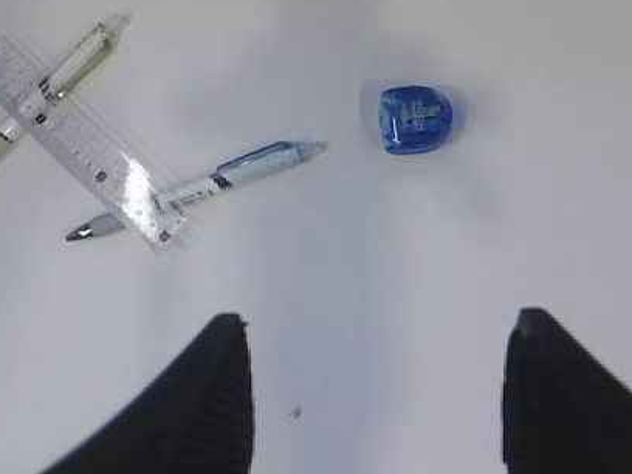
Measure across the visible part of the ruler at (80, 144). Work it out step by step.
Physical size ≈ 3.2 cm
Edges: (61, 164), (101, 123)
Size in the image = √((101 − 61)² + (164 − 123)²) = 57 px
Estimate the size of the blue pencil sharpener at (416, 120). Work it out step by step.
Physical size ≈ 3.9 cm
Edges: (380, 120), (451, 120)
Size in the image = 451 − 380 = 71 px
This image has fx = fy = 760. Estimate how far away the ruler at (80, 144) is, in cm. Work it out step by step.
Depth = focal length × physical size ÷ size in the image = 760 × 3.2 ÷ 57 = 42.7 cm
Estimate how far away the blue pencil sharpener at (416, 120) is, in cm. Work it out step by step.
Depth = focal length × physical size ÷ size in the image = 760 × 3.9 ÷ 71 = 41.7 cm
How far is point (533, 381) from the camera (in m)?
0.10
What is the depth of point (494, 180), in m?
0.42
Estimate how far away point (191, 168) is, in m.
0.44
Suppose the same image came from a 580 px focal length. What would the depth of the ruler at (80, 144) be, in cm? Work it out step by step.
Depth = focal length × physical size ÷ size in the image = 580 × 3.2 ÷ 57 = 32.6 cm
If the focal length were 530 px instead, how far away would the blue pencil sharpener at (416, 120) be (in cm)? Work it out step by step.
Depth = focal length × physical size ÷ size in the image = 530 × 3.9 ÷ 71 = 29.1 cm
